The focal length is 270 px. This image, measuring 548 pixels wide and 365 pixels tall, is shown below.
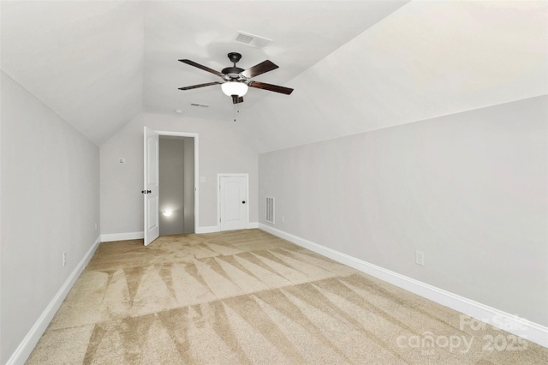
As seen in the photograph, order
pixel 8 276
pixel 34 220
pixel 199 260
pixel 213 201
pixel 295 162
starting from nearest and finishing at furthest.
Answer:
pixel 8 276 < pixel 34 220 < pixel 199 260 < pixel 295 162 < pixel 213 201

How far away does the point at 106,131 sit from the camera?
4543 millimetres

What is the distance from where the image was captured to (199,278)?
334cm

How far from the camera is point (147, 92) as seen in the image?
413cm

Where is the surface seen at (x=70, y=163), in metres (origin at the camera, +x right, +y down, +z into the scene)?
(-2.37, -0.22, 3.13)

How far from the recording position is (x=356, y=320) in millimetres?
2338

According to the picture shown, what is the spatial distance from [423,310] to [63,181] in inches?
151

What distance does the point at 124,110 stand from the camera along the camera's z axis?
4320mm

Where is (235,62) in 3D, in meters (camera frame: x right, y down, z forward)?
(-0.42, -1.29, 2.88)

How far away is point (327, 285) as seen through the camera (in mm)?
3086

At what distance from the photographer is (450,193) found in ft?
8.54

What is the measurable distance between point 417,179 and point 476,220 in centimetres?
68

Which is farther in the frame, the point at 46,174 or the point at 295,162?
the point at 295,162

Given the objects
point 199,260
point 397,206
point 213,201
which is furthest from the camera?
point 213,201

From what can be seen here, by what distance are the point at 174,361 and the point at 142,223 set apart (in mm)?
4262

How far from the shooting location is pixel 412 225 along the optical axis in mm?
2965

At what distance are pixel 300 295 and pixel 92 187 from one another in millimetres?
3817

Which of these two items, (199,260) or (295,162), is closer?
(199,260)

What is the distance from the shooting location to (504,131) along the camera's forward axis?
2213mm

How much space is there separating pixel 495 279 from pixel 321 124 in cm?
270

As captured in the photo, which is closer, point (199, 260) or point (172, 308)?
point (172, 308)

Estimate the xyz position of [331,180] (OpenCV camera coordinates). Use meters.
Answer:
(0.89, -0.03, 4.16)

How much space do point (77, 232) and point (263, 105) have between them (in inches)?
128
